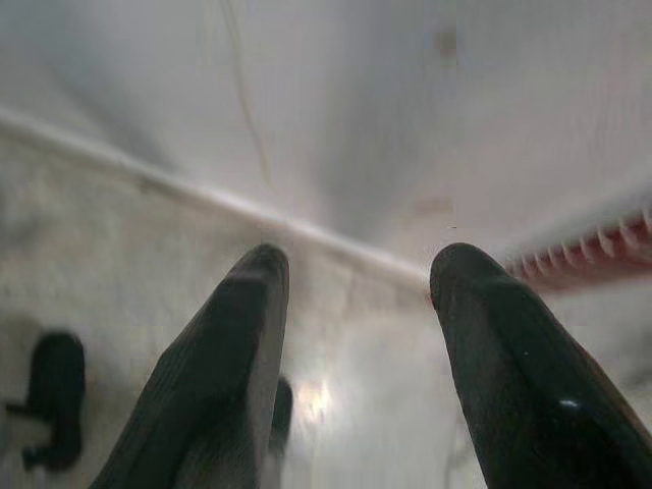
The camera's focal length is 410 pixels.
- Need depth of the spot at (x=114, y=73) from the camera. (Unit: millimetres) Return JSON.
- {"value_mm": 377}
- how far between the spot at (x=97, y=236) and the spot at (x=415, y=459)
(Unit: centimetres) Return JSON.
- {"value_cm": 60.8}
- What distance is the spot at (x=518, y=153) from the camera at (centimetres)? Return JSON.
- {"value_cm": 28.1}
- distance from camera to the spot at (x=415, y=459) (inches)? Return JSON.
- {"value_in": 24.4}
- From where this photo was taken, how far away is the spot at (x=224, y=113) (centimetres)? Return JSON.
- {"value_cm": 37.5}
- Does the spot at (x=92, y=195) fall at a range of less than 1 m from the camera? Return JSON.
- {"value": true}
